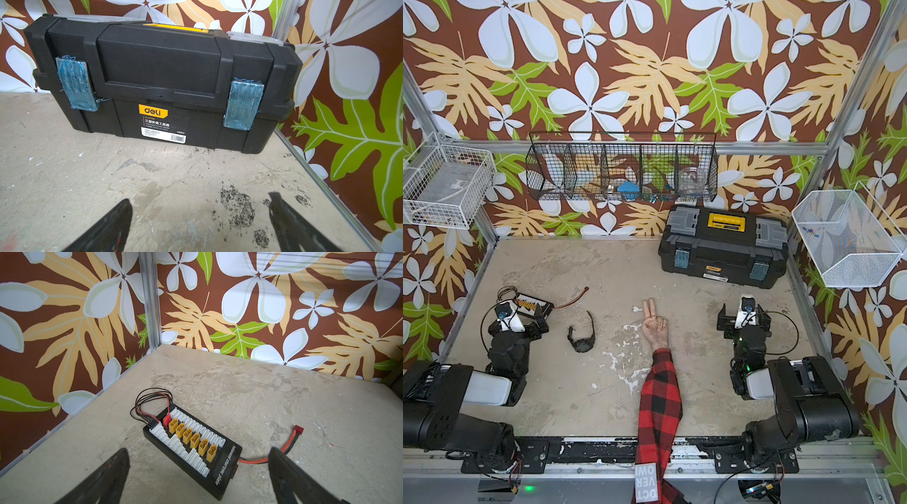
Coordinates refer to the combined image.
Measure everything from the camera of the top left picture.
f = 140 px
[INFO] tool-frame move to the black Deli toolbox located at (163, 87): Left: 0.06m / up: 0.04m / forward: 0.16m
